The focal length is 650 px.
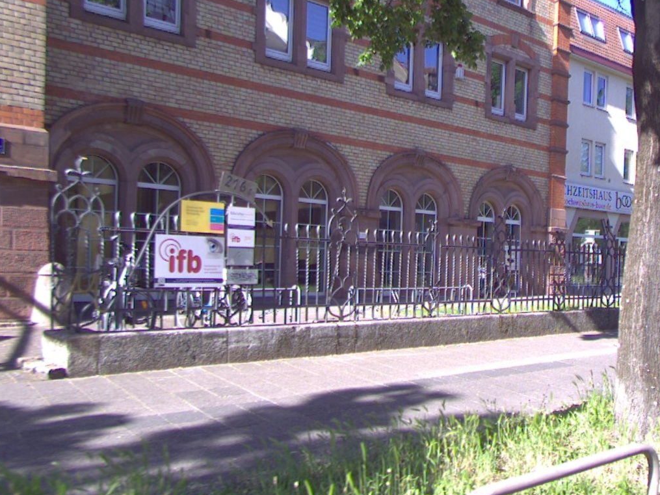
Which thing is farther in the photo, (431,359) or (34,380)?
(431,359)

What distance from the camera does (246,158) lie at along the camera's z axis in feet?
44.6

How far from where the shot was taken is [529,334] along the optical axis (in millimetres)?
9486

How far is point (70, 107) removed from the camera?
11817 millimetres

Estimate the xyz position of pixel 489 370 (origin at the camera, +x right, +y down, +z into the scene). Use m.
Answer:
(1.70, 1.26, 6.68)

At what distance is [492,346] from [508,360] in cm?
107

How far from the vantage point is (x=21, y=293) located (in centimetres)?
944

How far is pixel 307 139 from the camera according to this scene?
14.4 meters

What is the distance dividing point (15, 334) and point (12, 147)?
8.49 feet

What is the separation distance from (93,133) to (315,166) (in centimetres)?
458

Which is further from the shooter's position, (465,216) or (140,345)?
(465,216)

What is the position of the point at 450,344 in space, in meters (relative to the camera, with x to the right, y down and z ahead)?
(1.62, 1.24, 8.43)

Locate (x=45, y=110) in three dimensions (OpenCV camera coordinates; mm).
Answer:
(-4702, -2195, 11616)

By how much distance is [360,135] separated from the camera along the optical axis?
49.7ft

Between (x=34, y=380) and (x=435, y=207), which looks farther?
(x=435, y=207)

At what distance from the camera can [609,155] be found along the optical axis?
28907mm

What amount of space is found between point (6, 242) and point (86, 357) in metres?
3.99

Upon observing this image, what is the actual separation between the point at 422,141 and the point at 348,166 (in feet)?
7.81

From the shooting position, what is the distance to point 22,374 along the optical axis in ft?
19.7

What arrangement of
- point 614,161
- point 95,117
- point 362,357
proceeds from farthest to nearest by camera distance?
1. point 614,161
2. point 95,117
3. point 362,357

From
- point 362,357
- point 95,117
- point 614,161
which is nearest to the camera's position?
point 362,357

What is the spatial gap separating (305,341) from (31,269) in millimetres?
4430

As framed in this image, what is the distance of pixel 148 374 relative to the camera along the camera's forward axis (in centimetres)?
618
